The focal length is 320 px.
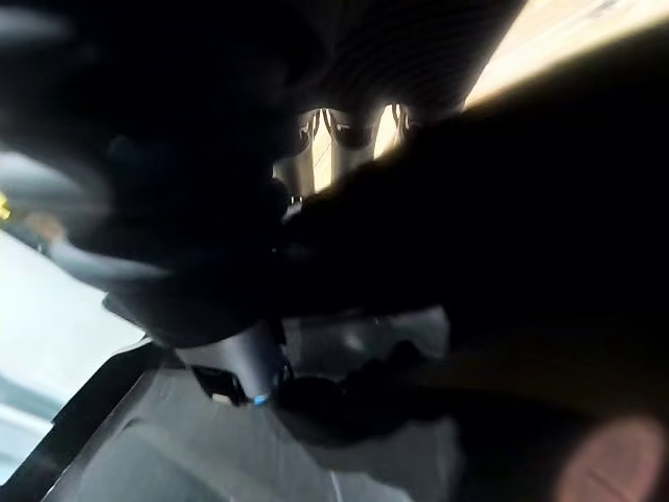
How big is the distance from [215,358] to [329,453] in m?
0.04

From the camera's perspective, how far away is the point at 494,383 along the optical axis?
85mm

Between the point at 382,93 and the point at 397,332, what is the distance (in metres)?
0.07

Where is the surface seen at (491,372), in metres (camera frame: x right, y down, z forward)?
(0.046, 0.030, 0.086)

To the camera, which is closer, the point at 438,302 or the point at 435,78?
the point at 435,78

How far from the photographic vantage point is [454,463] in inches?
3.13

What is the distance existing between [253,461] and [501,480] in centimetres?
6.5

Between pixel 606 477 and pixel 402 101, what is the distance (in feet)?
0.32

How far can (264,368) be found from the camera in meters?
0.08

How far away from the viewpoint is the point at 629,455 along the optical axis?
0.07 m

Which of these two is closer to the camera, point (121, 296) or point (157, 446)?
point (121, 296)

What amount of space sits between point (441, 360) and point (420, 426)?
0.062 ft

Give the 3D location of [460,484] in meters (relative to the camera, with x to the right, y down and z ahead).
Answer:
(0.034, 0.055, 0.078)

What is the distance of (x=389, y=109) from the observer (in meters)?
0.12

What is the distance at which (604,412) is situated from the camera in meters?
0.07

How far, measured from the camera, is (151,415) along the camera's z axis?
0.374 feet

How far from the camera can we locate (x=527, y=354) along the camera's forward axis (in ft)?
0.28

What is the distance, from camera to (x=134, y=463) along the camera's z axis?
0.10 m

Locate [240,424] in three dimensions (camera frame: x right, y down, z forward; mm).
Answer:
(-26, 49, 97)

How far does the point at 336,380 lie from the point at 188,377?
5.9cm
